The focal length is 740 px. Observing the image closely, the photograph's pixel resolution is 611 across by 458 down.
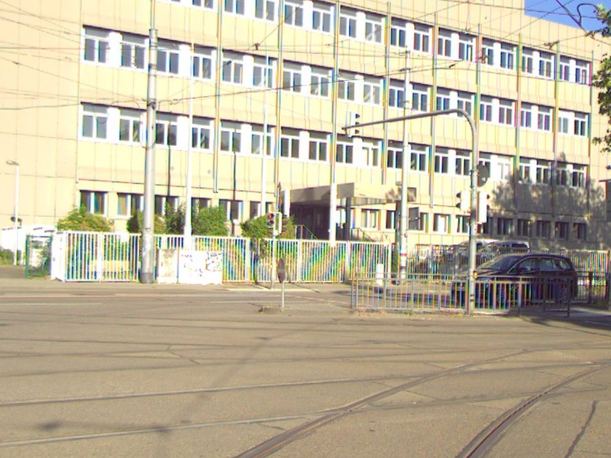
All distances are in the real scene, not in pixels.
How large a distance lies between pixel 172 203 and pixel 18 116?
10.3 m

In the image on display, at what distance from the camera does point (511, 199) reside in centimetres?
6437

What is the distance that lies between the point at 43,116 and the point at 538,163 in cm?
4288

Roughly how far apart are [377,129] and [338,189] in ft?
43.5

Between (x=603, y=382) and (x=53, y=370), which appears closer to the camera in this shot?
(x=53, y=370)

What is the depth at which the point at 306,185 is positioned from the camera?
48.6 metres

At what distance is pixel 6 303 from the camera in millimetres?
16451

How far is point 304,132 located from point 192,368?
45998 mm

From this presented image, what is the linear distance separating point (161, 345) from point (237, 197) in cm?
4102

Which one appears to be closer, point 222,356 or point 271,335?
point 222,356

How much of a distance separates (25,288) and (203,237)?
16.9m

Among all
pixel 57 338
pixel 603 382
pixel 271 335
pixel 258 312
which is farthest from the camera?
pixel 258 312

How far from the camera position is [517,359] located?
1054 centimetres

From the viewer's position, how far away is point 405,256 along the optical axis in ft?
122

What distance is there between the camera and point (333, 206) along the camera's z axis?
2203 inches

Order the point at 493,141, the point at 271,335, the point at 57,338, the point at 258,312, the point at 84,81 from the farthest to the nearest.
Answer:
the point at 493,141 → the point at 84,81 → the point at 258,312 → the point at 271,335 → the point at 57,338

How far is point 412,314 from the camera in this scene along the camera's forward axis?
669 inches

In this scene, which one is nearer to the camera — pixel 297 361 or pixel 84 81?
pixel 297 361

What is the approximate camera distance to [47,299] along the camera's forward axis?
17547 mm

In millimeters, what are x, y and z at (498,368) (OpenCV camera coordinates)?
(2529, 1766, 9651)

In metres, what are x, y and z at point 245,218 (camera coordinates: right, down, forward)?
(-3.87, -0.65, 47.82)

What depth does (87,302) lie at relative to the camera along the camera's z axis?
17.3 m

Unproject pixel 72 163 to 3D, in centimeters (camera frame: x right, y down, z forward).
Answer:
(-1442, -387, 4557)
